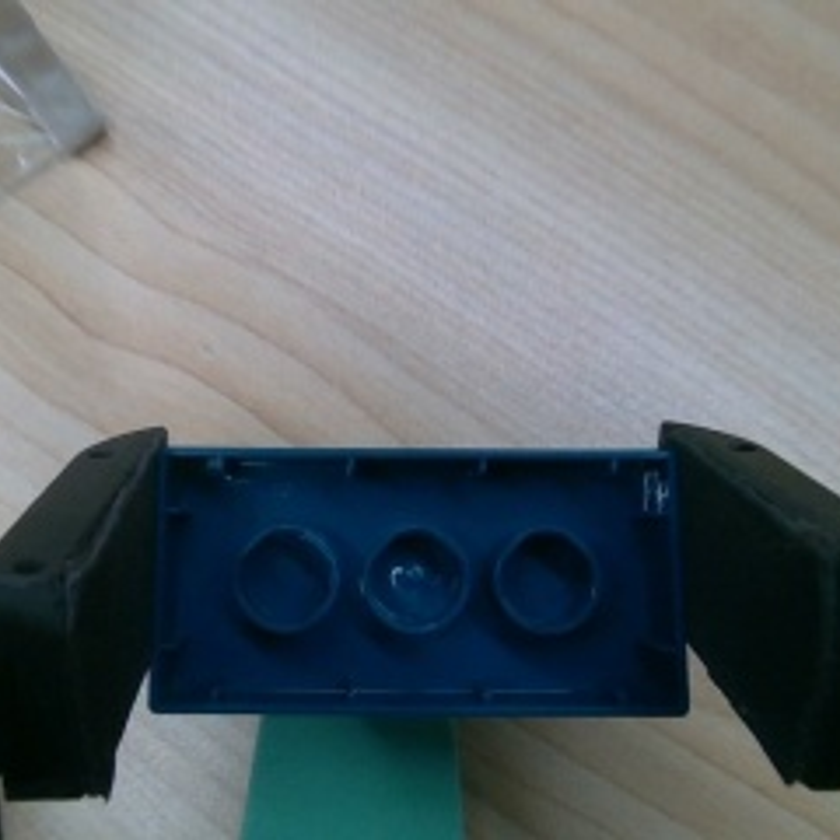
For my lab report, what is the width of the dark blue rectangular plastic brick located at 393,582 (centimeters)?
Approximately 2.6cm.
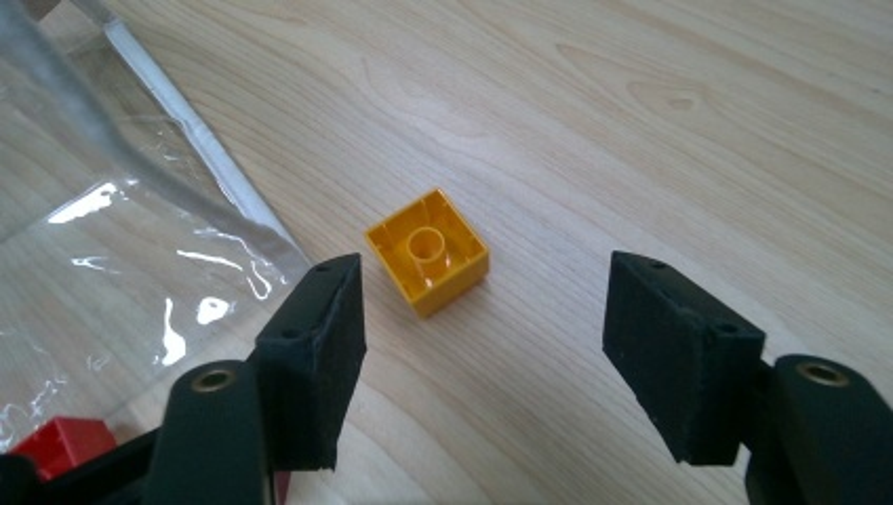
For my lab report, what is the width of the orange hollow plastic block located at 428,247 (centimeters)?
Approximately 3.1cm.
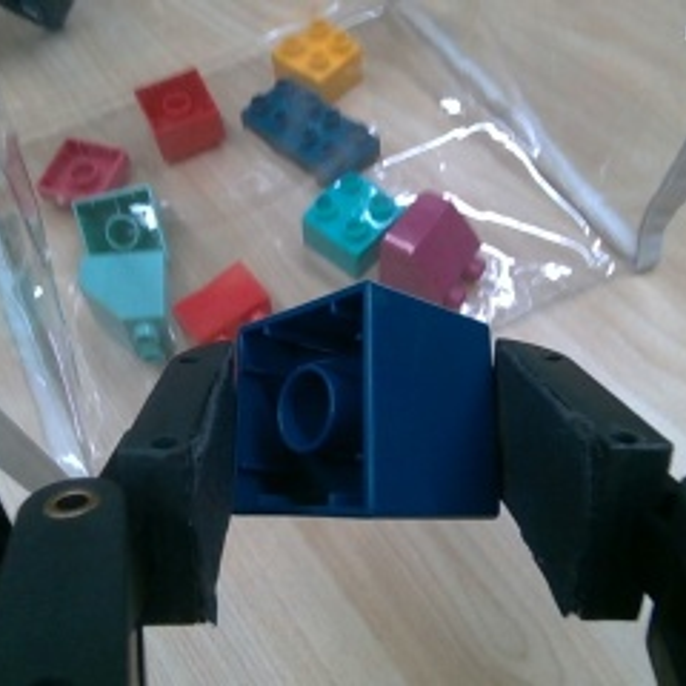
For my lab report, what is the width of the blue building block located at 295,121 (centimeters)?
Approximately 3.1cm.
